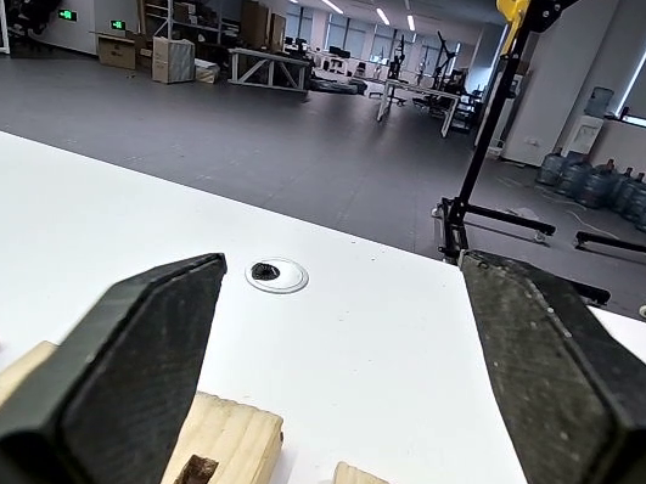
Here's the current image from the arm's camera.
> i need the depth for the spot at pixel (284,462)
20.3 cm.
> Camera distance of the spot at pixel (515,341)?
7.2 cm.
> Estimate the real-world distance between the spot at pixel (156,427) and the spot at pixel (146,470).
0.7 cm.
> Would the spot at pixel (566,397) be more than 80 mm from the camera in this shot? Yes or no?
No.
